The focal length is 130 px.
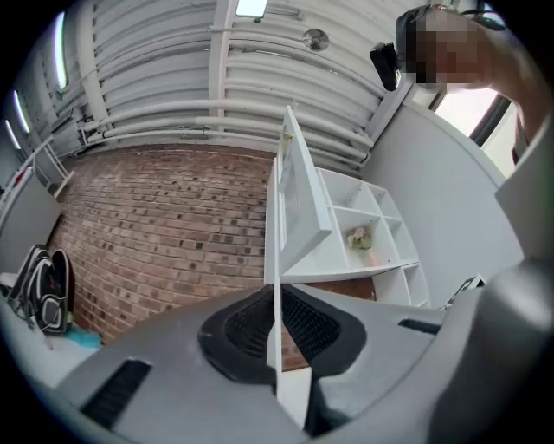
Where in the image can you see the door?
(298, 208)

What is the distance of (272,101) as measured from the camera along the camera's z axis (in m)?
1.183

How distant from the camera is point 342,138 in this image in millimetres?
1367

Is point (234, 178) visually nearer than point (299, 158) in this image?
No

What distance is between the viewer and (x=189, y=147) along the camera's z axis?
1.119 meters

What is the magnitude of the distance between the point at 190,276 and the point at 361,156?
6.461 feet

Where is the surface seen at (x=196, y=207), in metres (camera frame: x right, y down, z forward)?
(-0.557, -0.077, 0.791)

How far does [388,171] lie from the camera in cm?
121.3

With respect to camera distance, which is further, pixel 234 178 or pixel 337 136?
pixel 337 136

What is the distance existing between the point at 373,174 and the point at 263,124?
145.0 centimetres

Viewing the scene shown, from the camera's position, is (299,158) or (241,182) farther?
(241,182)

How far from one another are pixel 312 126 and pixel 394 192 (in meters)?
1.106

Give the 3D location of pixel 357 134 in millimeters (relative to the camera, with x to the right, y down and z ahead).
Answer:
(852, -924, 1166)

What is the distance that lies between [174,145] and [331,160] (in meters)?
1.868

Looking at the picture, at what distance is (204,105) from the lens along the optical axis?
33.56 inches

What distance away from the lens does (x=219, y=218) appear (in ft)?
2.616

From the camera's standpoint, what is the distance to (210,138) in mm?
1208

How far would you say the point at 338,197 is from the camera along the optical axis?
1.018 m
